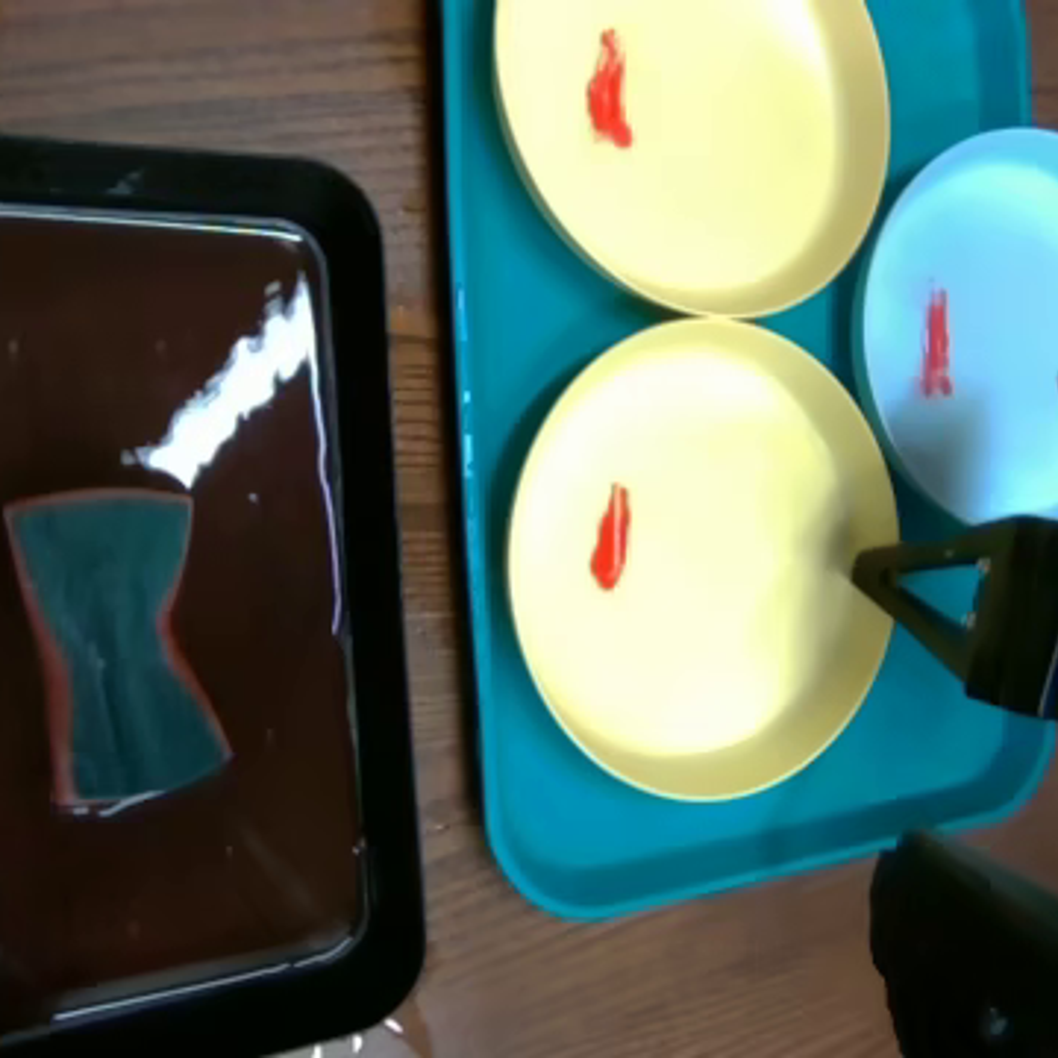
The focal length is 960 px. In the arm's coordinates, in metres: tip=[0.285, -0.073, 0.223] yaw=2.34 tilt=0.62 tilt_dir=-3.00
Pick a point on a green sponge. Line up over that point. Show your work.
Green sponge: at (104, 539)
Spot straight below the gripper: (155, 657)
Error right in the picture ≈ -0.017 m
Error up in the picture ≈ 0.036 m
Picture right, in the arm's axes = (cos(yaw), sin(yaw)) = (cos(2.34), sin(2.34)) = (-0.696, 0.718)
Picture up, in the arm's axes = (-sin(yaw), cos(yaw)) = (-0.718, -0.696)
Move = error right × picture right + error up × picture up = -0.017 × (-0.696, 0.718) + 0.036 × (-0.718, -0.696) = (-0.014, -0.037) m
Goal = tip + move = (0.285, -0.073) + (-0.014, -0.037) = (0.271, -0.110) m
Distance to move = √((-0.014)² + (-0.037)²) = 0.040 m
Lined up already (within 0.02 m)? 0.040 ≥ 0.02, so no
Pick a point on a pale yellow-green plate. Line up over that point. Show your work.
Pale yellow-green plate: at (703, 665)
Spot straight below the gripper: (155, 657)
Error right in the picture ≈ 0.218 m
Error up in the picture ≈ -0.011 m
Picture right, in the arm's axes = (cos(yaw), sin(yaw)) = (cos(2.34), sin(2.34)) = (-0.696, 0.718)
Picture up, in the arm's axes = (-sin(yaw), cos(yaw)) = (-0.718, -0.696)
Move = error right × picture right + error up × picture up = 0.218 × (-0.696, 0.718) + (-0.011) × (-0.718, -0.696) = (-0.144, 0.164) m
Goal = tip + move = (0.285, -0.073) + (-0.144, 0.164) = (0.141, 0.091) m
Distance to move = √((-0.144)² + 0.164²) = 0.218 m
Lined up already (within 0.02 m)? 0.218 ≥ 0.02, so no
